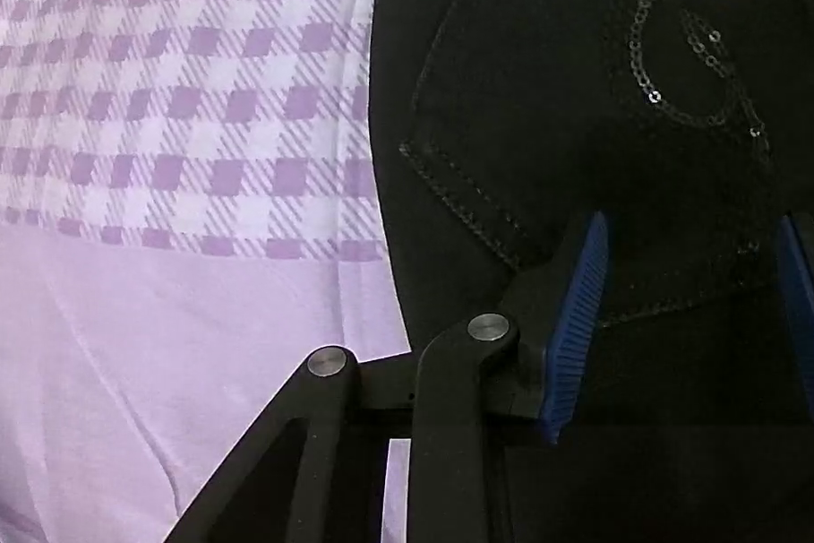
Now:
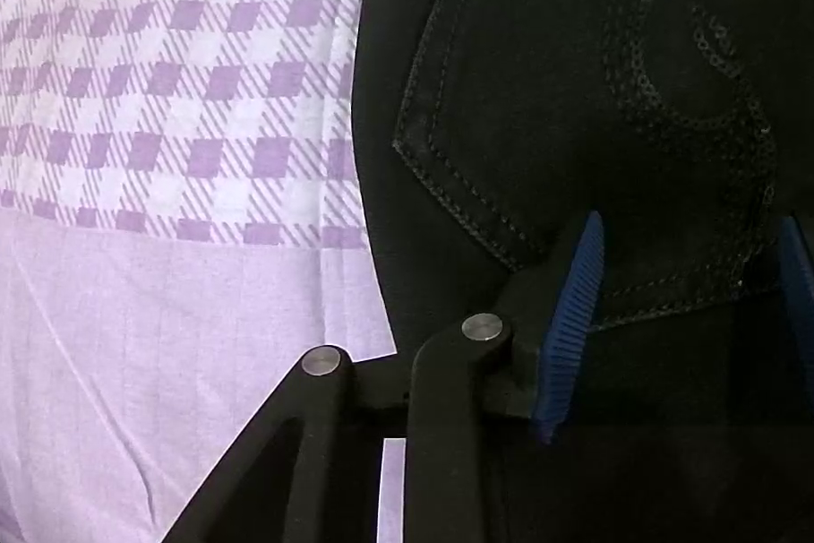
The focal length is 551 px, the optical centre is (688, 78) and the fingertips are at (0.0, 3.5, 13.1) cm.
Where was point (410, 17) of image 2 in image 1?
[418, 35]
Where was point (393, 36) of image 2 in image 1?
[402, 52]
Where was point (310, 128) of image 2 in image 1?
[326, 148]
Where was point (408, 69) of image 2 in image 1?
[416, 79]
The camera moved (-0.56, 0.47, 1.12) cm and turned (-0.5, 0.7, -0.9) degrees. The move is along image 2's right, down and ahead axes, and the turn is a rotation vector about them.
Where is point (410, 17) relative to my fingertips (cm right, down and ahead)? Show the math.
Match in image 1: (418, 35)
Lens distortion: too large to triangulate
Depth ≈ 13.1 cm
Right of the camera ≈ -7.3 cm
Down from the camera ≈ -1.6 cm
From the fingertips = (right, down, depth) - fingertips = (-7.3, -1.6, 13.1) - (0.0, 3.5, 13.1) = (-7.3, -5.1, 0.0) cm
Between the fingers? no
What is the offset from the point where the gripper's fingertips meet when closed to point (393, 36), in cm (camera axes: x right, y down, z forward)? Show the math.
Match in image 1: (402, 52)
Lens distortion: too large to triangulate
Depth ≈ 13.0 cm
Right of the camera ≈ -7.8 cm
Down from the camera ≈ -1.1 cm
From the fingertips = (right, down, depth) - fingertips = (-7.8, -1.1, 13.0) - (0.0, 3.5, 13.1) = (-7.8, -4.6, -0.1) cm
Between the fingers? no
